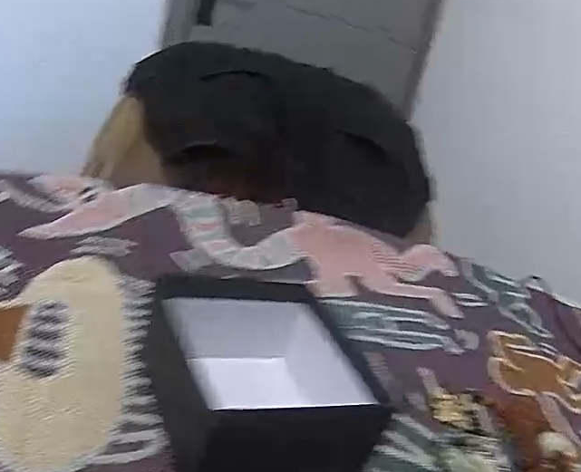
closer one? the point at (x=440, y=142) / the point at (x=36, y=16) The point at (x=36, y=16) is closer.
How far back from the lens is the point at (x=138, y=442)? I'd say 0.262 metres.
Estimate the distance between the camera and the point at (x=173, y=92). Its depth is about 0.714 metres.
If I'm looking through this camera, how far away is the point at (x=135, y=0)? The camera is 1.564 metres from the point at (x=135, y=0).
Nearer to camera: the point at (x=23, y=201), or the point at (x=87, y=346)? The point at (x=87, y=346) is the nearer one.
